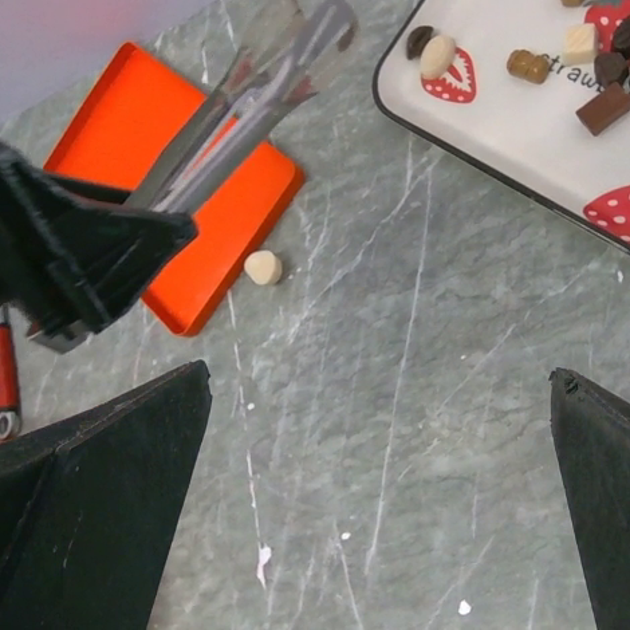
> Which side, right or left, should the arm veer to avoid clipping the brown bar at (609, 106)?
Left
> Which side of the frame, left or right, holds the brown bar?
Right
